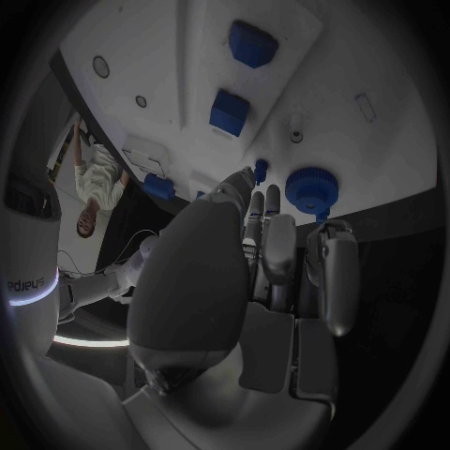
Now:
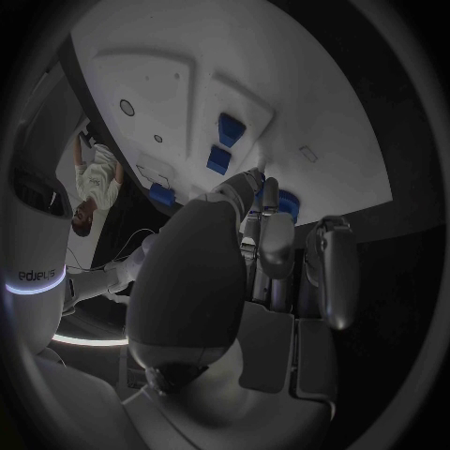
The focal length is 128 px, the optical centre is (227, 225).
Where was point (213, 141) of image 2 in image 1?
[219, 81]
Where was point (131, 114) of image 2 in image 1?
[106, 75]
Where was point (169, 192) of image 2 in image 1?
[166, 183]
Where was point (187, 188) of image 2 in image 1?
[187, 176]
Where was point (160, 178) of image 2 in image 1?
[151, 163]
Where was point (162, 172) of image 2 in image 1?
[153, 155]
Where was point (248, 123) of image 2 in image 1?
[283, 35]
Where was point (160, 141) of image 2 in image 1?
[144, 104]
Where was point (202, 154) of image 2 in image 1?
[203, 108]
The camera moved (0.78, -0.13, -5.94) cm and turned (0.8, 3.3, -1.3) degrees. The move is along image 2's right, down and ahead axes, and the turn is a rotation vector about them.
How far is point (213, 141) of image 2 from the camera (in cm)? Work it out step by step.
Same point in image 1: (219, 81)
Lens distortion: too large to triangulate
Estimated depth ≈ 12.0 cm
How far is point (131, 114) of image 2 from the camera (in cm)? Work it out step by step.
Same point in image 1: (106, 75)
Lens distortion: too large to triangulate
Estimated depth ≈ 10.2 cm
